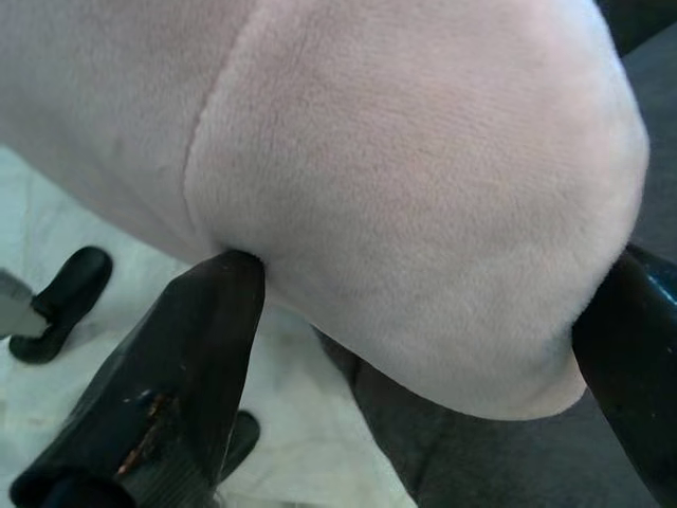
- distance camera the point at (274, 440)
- I'd say 64.2 centimetres.
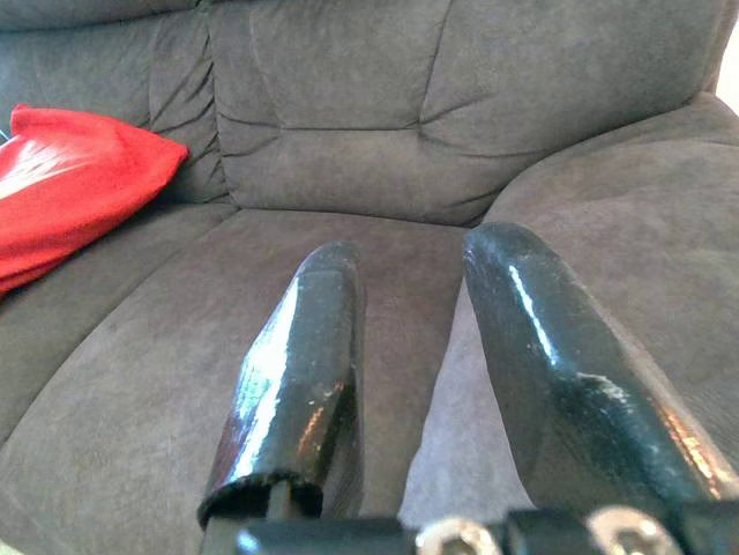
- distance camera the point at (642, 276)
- I'd say 32.9 centimetres.
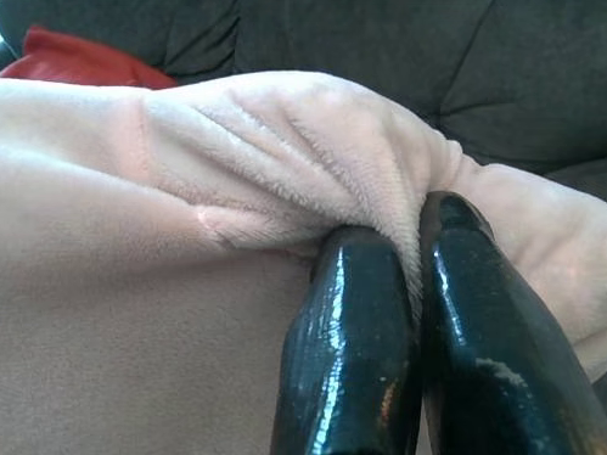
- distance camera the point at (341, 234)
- I'd say 8.1 centimetres.
